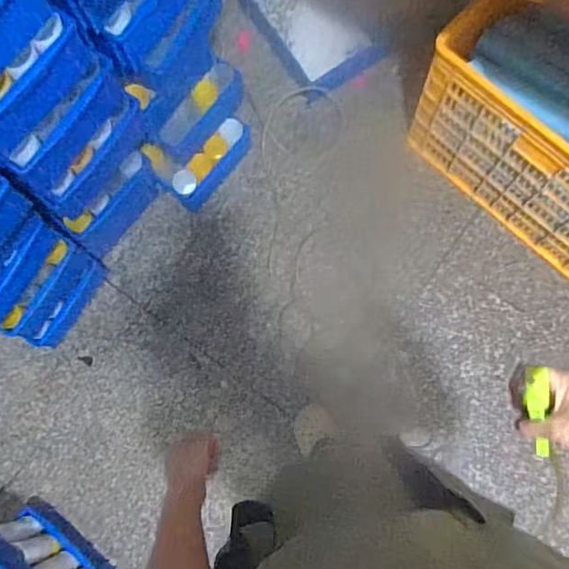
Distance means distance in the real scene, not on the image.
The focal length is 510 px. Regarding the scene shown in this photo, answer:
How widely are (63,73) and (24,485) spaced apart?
985 millimetres

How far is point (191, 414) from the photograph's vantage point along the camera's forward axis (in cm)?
132.5

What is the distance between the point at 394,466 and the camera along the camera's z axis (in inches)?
48.46

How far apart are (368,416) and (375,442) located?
0.065 meters

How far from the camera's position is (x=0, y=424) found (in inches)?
52.28

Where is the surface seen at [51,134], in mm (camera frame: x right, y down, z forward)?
(-427, -270, 985)

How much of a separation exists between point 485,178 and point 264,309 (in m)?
0.660

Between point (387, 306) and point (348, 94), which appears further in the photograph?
point (348, 94)

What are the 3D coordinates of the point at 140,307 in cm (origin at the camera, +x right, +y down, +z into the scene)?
(-38.9, 6.7, 139.8)

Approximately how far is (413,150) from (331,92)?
279 millimetres

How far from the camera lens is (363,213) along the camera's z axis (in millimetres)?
1420

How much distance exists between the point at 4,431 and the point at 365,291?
1.018 metres

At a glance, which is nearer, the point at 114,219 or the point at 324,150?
the point at 114,219

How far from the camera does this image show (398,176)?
141.4cm

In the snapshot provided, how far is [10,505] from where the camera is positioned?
1.265 m

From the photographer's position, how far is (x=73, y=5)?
2.938 feet

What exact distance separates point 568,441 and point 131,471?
110.7 cm

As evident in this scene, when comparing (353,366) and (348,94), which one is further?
(348,94)

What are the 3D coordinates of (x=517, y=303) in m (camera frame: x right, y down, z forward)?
(0.618, 0.055, 1.342)

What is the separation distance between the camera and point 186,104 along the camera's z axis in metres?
1.297

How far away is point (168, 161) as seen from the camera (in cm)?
135.2
